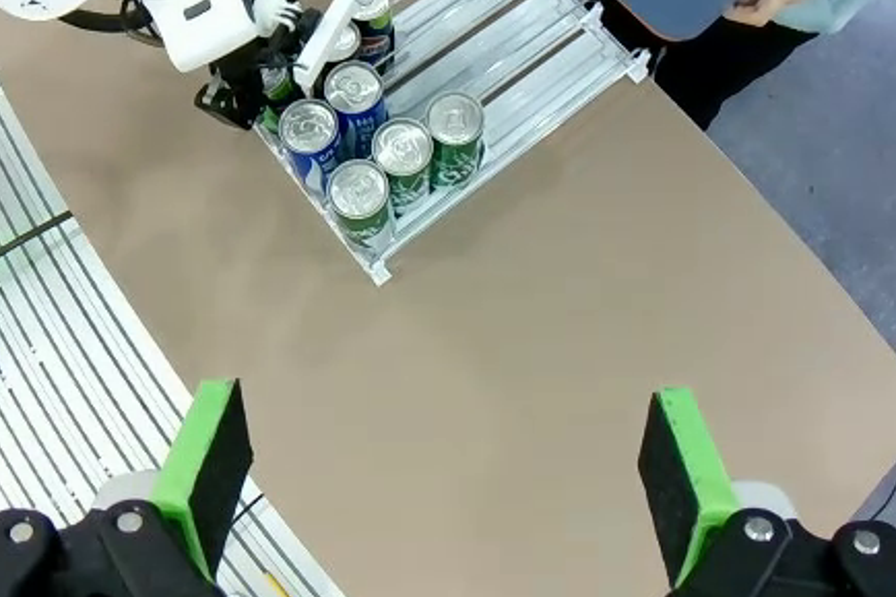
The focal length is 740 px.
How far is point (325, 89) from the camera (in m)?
0.647
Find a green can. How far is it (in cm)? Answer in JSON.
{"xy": [358, 186], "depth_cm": 61.8}
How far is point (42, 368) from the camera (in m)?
0.837
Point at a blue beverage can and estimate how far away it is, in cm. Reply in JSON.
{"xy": [306, 127], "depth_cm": 63.4}
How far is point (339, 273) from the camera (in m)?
0.738
